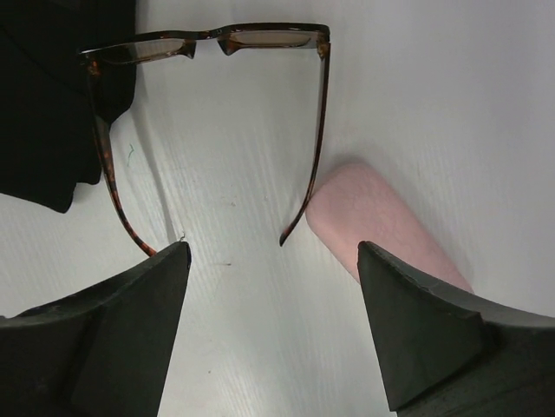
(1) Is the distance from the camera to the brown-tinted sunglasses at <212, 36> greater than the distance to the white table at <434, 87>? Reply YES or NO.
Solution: NO
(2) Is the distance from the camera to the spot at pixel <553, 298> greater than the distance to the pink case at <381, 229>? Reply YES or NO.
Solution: YES
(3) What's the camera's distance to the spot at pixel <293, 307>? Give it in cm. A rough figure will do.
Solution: 28 centimetres
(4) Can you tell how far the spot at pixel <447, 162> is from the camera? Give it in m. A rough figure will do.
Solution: 0.25 metres
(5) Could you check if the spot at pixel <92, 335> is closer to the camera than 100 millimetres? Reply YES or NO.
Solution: YES
